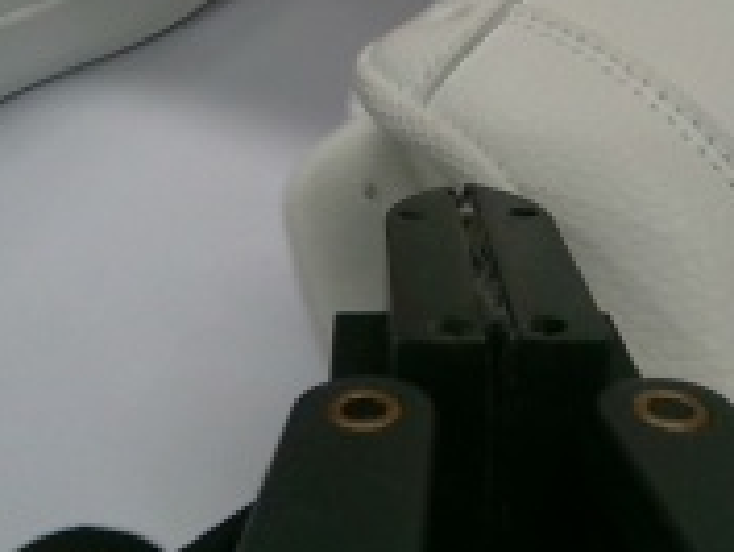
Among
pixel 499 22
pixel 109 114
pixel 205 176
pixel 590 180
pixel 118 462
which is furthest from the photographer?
pixel 109 114

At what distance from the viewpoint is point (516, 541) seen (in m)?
0.081

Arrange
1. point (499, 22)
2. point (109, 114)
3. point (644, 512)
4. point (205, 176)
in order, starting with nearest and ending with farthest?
1. point (644, 512)
2. point (499, 22)
3. point (205, 176)
4. point (109, 114)

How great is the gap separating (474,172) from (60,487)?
0.475 ft

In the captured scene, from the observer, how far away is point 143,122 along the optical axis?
29.0cm

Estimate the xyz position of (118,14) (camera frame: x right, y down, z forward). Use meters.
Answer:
(-0.084, -0.088, 0.299)

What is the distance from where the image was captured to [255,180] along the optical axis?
266 millimetres

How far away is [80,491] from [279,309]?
6.4 cm

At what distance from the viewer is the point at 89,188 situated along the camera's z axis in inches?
10.80

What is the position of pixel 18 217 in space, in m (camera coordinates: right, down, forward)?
(-0.104, -0.018, 0.271)

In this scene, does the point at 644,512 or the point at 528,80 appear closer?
the point at 644,512

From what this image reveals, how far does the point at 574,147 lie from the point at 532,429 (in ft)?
0.137

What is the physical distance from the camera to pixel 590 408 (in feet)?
0.254

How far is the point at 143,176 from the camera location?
0.274 metres

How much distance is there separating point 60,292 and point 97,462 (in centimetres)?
5.6

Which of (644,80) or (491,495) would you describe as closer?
(491,495)

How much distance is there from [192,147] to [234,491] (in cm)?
11.7

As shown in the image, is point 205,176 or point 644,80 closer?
point 644,80

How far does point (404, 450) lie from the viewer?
0.224 feet

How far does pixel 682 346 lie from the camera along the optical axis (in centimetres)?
10.1

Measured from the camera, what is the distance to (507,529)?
0.266 feet

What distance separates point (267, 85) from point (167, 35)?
5.2 cm

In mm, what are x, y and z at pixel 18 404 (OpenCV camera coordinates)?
(-87, 32, 231)
